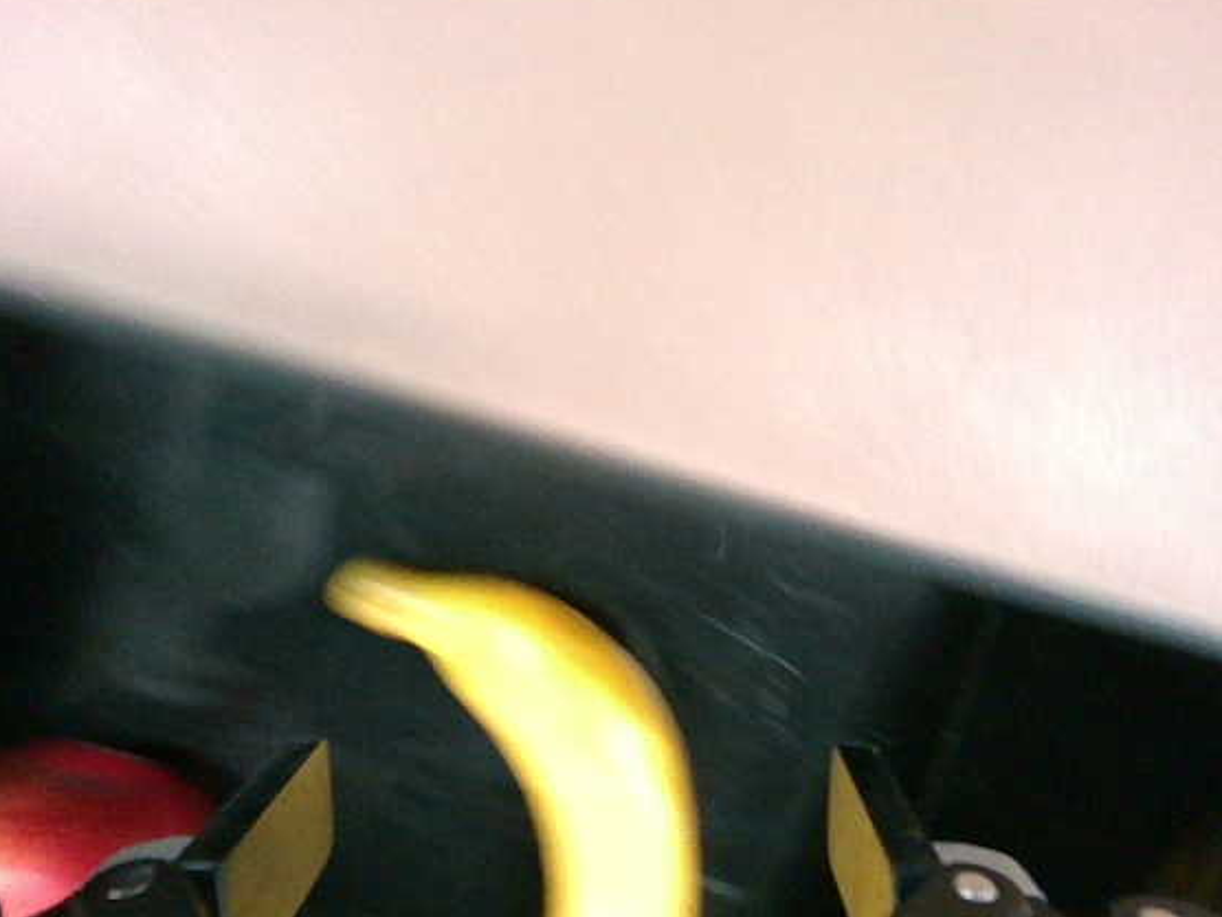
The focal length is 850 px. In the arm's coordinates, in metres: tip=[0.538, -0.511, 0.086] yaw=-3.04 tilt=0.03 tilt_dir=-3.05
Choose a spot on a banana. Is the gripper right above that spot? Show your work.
Banana: at (574, 713)
Spot straight below the gripper: (586, 685)
Error right in the picture ≈ -0.004 m
Error up in the picture ≈ -0.008 m
Picture right, in the arm's axes = (cos(yaw), sin(yaw)) = (cos(-3.04), sin(-3.04)) = (-0.995, -0.101)
Picture up, in the arm's axes = (-sin(yaw), cos(yaw)) = (0.101, -0.995)
Move = error right × picture right + error up × picture up = -0.004 × (-0.995, -0.101) + (-0.008) × (0.101, -0.995) = (0.003, 0.008) m
Target = tip + move = (0.538, -0.511) + (0.003, 0.008) = (0.541, -0.503) m
Length of the move = √(0.003² + 0.008²) = 0.009 m
Lined up (within 0.02 m)? 0.009 < 0.02, so yes
